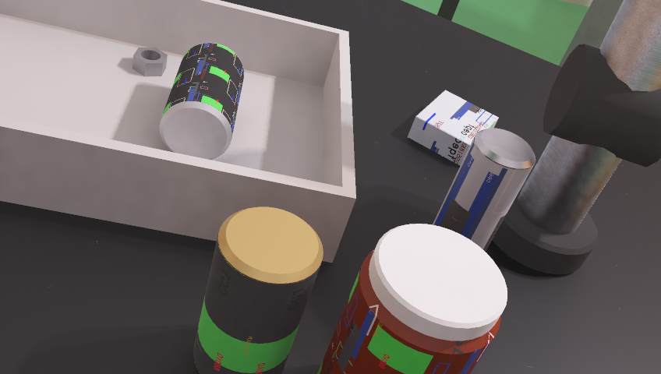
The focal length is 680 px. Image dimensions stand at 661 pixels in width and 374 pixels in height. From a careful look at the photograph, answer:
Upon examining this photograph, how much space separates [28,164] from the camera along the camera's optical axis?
1.730 feet

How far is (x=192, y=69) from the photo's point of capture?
2.141 ft

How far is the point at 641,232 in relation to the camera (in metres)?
0.757

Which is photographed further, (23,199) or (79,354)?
(23,199)

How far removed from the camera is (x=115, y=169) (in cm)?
53.0

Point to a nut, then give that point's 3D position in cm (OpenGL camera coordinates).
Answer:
(150, 61), at (-19.2, 13.3, -72.8)

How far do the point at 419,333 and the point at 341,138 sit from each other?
26.9cm

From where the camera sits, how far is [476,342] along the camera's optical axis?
38.2 cm

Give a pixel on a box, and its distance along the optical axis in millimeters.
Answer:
(450,126), 766 millimeters

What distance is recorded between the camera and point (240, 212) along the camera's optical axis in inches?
16.92

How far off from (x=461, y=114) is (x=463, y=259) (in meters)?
0.415

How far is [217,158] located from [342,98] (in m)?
0.135

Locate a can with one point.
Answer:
[203, 102]

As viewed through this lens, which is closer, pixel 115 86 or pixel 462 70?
pixel 115 86

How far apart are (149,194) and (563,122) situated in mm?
348

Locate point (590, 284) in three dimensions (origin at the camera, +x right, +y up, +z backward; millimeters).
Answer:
(253, -94, -663)

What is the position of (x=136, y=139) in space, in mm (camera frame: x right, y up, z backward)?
(-184, 45, -649)

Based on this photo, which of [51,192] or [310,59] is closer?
[51,192]

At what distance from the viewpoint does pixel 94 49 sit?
29.55 inches

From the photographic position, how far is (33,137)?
51.1 cm
